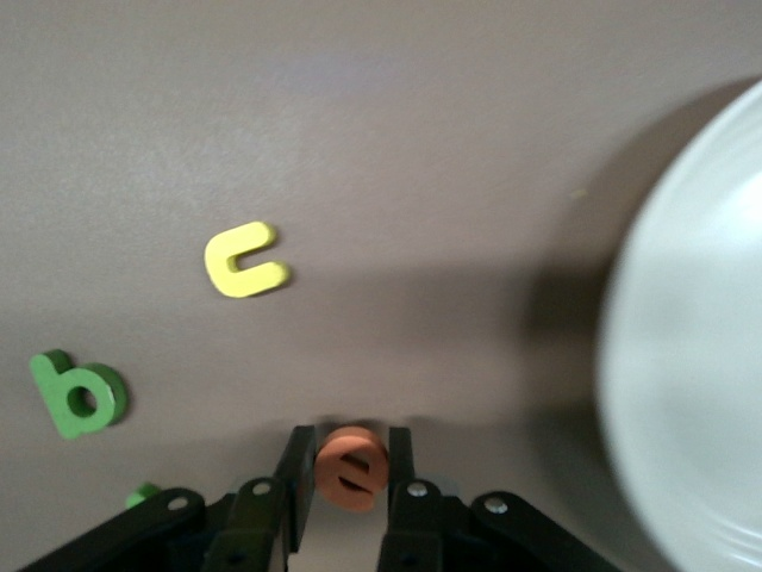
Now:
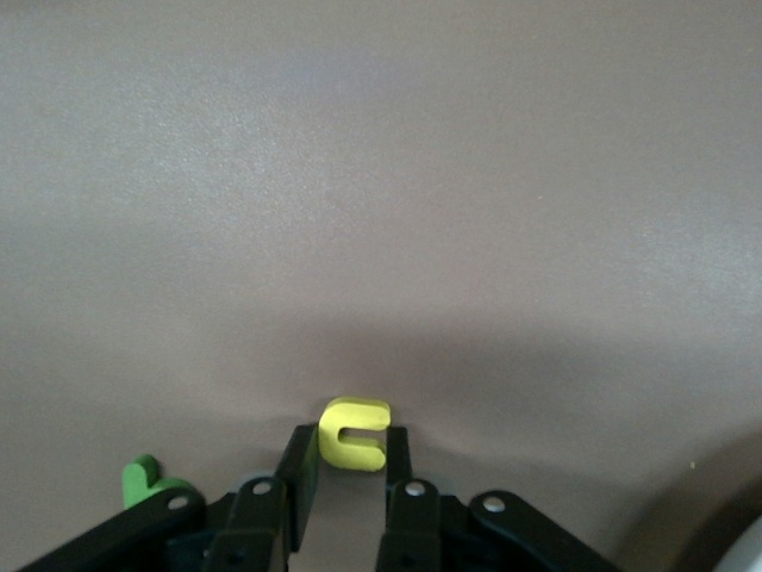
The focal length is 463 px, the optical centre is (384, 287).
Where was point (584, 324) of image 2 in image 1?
[423, 88]
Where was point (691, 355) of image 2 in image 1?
[542, 84]
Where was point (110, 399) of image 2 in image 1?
[3, 309]
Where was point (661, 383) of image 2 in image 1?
[520, 122]
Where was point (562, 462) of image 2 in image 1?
[448, 234]
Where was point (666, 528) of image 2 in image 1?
[570, 266]
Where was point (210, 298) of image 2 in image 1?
[58, 181]
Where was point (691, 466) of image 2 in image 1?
[576, 197]
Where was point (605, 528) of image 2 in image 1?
[511, 285]
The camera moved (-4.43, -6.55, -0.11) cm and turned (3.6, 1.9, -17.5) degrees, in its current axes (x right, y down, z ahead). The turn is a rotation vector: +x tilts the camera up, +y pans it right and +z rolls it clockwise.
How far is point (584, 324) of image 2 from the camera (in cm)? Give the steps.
Match in image 1: (423, 88)
Lens distortion: small
Corrected for the turn = (423, 88) rotated by (-3.6, -1.9, 17.5) degrees = (459, 140)
Disparity in y = 140 − 324 = -184 px
Pixels from centre = 140 − 287 = -147 px
Depth = (focal length × move down − pixels from centre × move ahead) ÷ disparity = (463 × (-6.55) − (-147) × (-0.11)) ÷ (-184) = (-3032.65 − 16.17) ÷ (-184) = -3048.82 ÷ (-184) = 16.6 cm
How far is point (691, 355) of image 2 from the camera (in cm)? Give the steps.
Match in image 1: (542, 84)
Lens distortion: small
Corrected for the turn = (542, 84) rotated by (-3.6, -1.9, 17.5) degrees = (569, 172)
Disparity in y = 172 − 355 = -183 px
Pixels from centre = 172 − 287 = -115 px
Depth = (focal length × move down − pixels from centre × move ahead) ÷ disparity = (463 × (-6.55) − (-115) × (-0.11)) ÷ (-183) = (-3032.65 − 12.65) ÷ (-183) = -3045.3 ÷ (-183) = 16.6 cm
